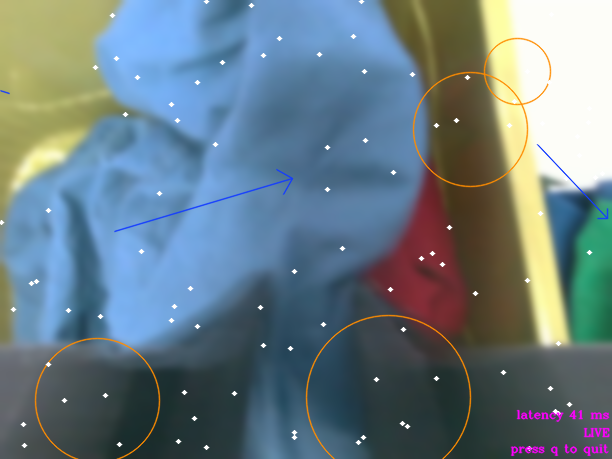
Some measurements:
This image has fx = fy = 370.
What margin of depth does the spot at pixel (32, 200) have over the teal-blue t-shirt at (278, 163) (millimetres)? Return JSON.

{"result_mm": 155}

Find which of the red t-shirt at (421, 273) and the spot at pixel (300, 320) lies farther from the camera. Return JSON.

{"result": "red t-shirt at (421, 273)"}

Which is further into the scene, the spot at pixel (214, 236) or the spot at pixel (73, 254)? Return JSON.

{"result": "spot at pixel (73, 254)"}

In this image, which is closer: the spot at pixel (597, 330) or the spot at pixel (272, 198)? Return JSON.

{"result": "spot at pixel (272, 198)"}

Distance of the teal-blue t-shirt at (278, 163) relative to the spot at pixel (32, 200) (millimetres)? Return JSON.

{"result_mm": 256}

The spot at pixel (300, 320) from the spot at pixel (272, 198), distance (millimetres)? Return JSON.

{"result_mm": 43}

